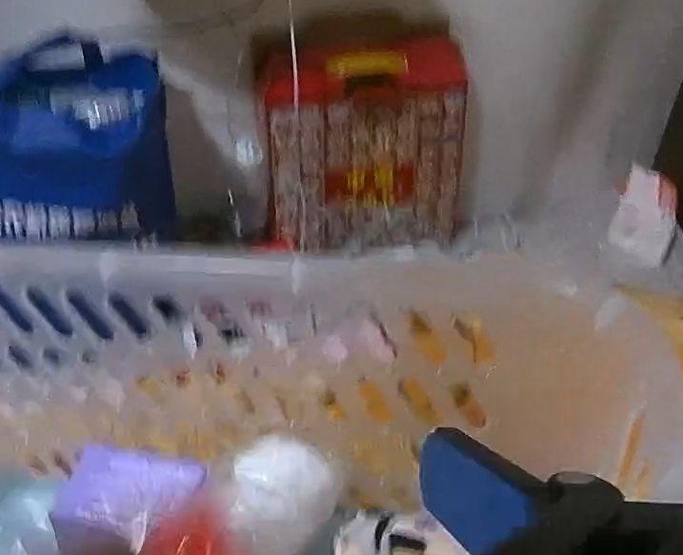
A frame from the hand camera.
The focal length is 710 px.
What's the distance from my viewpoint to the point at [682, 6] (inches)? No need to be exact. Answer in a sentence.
The camera is separated from the point at [682, 6] by 38 inches.
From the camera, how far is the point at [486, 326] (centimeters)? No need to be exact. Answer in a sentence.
The range from the camera to the point at [486, 326] is 22 centimeters.
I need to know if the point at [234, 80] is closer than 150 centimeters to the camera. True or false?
True
